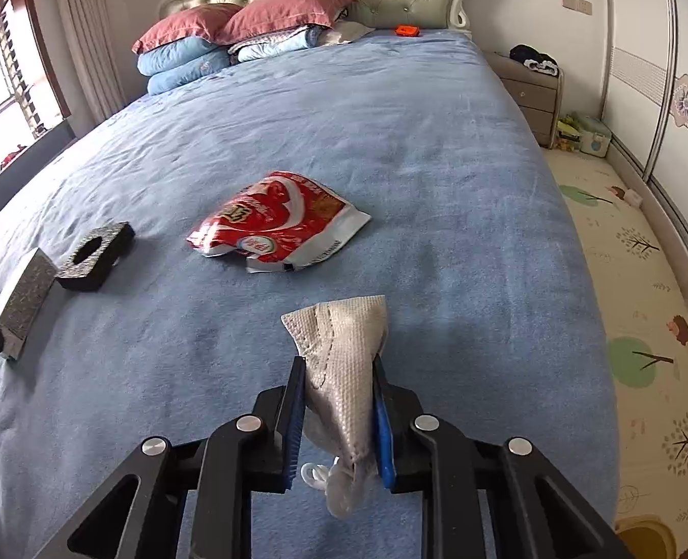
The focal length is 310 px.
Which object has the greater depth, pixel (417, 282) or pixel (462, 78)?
Pixel (462, 78) is deeper.
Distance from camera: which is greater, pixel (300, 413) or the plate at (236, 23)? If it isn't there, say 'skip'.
skip
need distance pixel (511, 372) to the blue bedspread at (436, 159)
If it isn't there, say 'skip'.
roughly 19.7 cm
